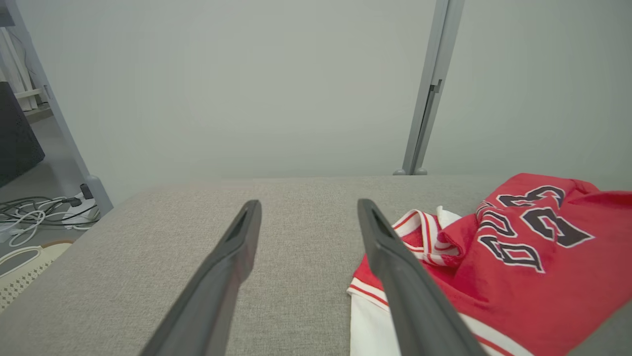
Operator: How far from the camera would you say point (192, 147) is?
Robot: 0.699 metres.
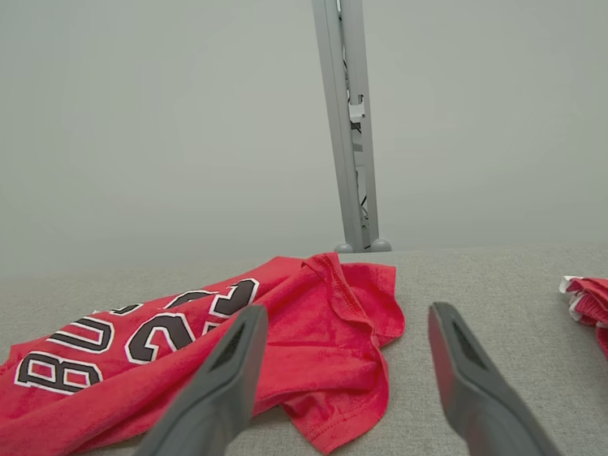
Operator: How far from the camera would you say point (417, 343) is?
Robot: 0.299 metres.
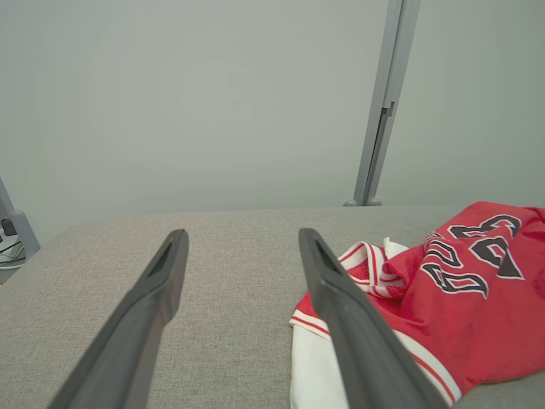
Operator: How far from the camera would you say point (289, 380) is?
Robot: 0.215 metres.
